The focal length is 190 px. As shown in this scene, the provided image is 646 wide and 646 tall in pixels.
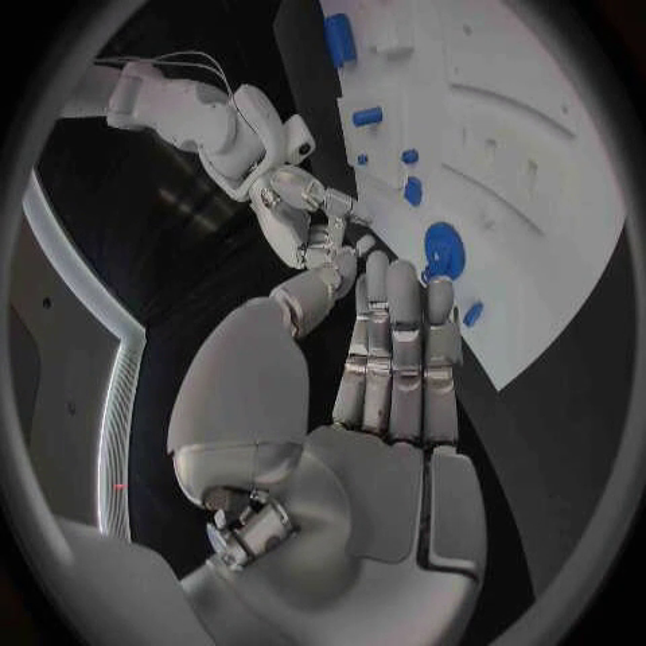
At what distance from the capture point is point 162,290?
3.442 feet

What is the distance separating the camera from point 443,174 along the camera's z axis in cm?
15.0

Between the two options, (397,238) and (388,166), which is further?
(397,238)

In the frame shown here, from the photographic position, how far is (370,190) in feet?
1.02

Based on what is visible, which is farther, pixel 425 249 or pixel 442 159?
pixel 425 249

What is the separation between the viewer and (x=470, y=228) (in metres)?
0.15

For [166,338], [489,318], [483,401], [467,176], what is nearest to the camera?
[467,176]

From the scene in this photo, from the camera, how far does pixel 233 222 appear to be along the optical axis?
1.07m

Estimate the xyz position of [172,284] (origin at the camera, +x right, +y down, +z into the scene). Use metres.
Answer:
(-1.122, -0.233, 1.076)

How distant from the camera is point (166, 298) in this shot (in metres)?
1.10

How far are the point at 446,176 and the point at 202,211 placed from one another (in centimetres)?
125.1

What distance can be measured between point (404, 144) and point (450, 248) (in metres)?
0.12

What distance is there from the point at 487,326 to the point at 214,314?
1198 mm

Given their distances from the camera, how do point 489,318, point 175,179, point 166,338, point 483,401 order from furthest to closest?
point 166,338, point 175,179, point 483,401, point 489,318

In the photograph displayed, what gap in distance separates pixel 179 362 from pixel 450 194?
51.05 inches

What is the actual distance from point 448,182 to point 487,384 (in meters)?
0.23

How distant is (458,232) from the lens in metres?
0.17

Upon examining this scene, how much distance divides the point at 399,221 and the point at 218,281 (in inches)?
46.72

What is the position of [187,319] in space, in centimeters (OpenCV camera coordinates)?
(-92.6, -2.5, 104.2)

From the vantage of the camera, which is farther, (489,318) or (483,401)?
(483,401)

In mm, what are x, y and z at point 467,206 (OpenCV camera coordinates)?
(144, -96, 140)

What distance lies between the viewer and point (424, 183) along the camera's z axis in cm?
18.3

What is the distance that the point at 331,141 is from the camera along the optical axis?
37.2 cm
